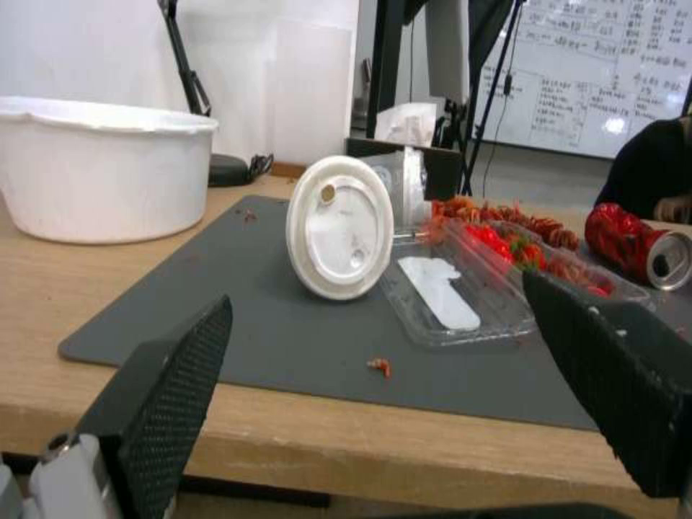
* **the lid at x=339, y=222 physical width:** 87 millimetres
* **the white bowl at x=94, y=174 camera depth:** 319 millimetres
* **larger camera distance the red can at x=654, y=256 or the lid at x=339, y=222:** The red can
